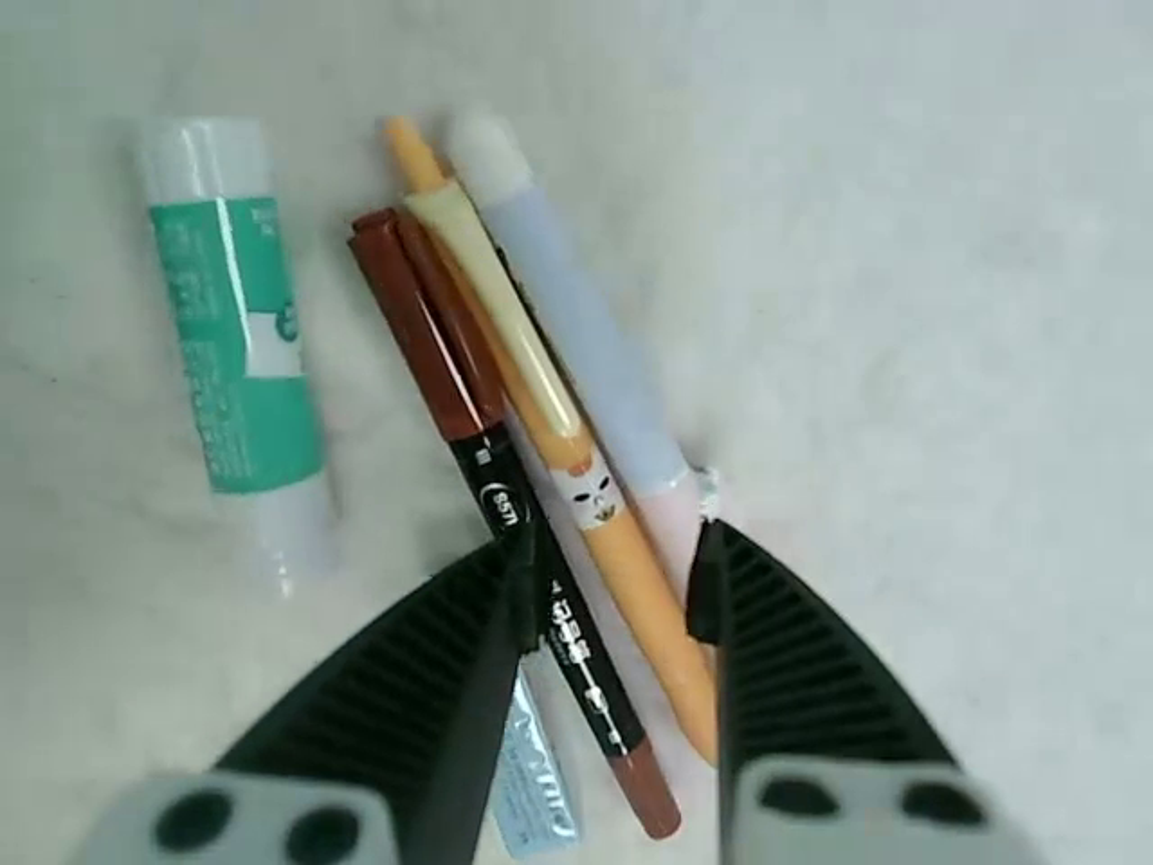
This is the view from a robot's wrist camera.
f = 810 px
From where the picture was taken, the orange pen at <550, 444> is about 6.0 in away.
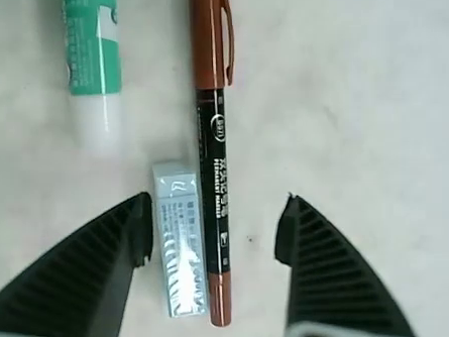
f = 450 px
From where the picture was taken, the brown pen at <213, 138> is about 7.0 in away.
